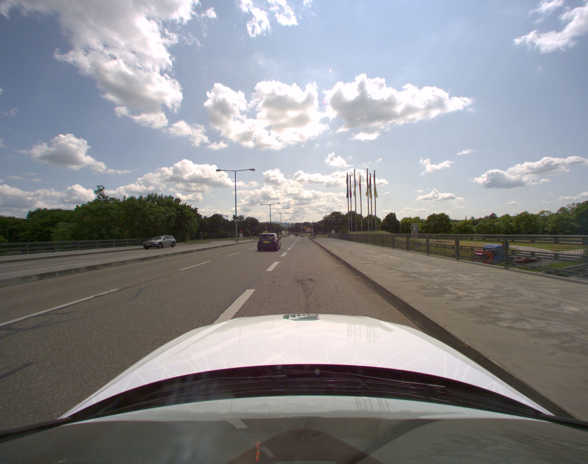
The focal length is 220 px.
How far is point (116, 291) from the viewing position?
560 cm

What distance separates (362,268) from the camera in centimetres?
768

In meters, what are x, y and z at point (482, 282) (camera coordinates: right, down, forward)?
(4.32, 1.20, 5.15)

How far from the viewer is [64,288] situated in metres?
6.02

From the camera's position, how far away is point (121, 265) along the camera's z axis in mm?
9916

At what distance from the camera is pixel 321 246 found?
2284cm

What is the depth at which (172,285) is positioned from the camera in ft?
20.5

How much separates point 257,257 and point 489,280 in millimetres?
10706

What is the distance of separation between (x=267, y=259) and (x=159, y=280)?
622cm

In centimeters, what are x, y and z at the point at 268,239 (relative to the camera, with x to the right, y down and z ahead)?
(-242, 72, 1777)

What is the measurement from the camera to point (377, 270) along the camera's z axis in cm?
722

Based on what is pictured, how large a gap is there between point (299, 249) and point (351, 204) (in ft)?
183

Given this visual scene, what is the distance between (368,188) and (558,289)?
6340 centimetres

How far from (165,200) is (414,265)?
43823 millimetres

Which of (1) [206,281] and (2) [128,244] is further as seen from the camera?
(2) [128,244]

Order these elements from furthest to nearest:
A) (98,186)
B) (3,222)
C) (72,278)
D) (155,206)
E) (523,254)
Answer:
(3,222)
(98,186)
(155,206)
(72,278)
(523,254)

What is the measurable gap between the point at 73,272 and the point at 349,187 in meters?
70.1

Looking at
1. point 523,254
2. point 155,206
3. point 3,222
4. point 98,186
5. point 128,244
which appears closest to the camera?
point 523,254

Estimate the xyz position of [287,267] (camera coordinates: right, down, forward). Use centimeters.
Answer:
(-48, 157, 961)

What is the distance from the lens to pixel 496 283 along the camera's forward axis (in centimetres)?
500

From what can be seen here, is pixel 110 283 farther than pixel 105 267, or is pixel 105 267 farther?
pixel 105 267

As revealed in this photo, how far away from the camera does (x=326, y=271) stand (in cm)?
842

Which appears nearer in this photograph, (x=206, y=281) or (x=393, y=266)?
(x=206, y=281)
